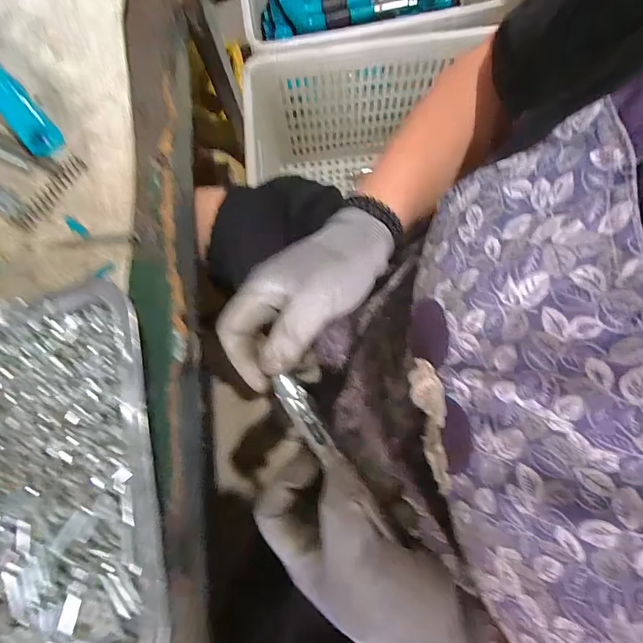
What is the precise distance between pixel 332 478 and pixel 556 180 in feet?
0.632

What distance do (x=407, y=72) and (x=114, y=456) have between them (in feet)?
2.690

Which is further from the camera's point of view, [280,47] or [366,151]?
[366,151]

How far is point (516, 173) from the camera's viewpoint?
7.31 inches

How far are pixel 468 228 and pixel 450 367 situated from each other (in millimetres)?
75

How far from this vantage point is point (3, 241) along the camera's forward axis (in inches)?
12.50

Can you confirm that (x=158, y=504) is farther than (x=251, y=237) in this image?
No

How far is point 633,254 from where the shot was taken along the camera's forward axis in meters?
0.140

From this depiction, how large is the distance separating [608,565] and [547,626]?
44mm

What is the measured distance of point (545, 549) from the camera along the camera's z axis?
158mm

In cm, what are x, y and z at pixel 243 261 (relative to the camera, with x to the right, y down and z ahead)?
(-12.1, -9.2, 59.0)

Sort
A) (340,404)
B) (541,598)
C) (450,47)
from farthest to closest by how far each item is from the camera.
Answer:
(450,47), (340,404), (541,598)

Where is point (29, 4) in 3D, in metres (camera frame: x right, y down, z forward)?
(-0.277, -0.301, 0.369)

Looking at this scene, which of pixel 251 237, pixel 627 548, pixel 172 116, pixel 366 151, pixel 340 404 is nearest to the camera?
pixel 627 548

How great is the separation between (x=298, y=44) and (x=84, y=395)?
71.0 cm

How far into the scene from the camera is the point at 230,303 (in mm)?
257

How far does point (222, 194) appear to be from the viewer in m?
0.429

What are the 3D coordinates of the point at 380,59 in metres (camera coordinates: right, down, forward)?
(0.110, -0.484, 0.710)

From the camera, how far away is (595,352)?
148 millimetres

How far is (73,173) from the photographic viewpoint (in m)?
0.327

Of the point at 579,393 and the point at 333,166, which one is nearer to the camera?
the point at 579,393

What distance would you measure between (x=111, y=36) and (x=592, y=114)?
40.4cm

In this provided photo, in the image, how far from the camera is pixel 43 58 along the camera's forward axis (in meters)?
0.355
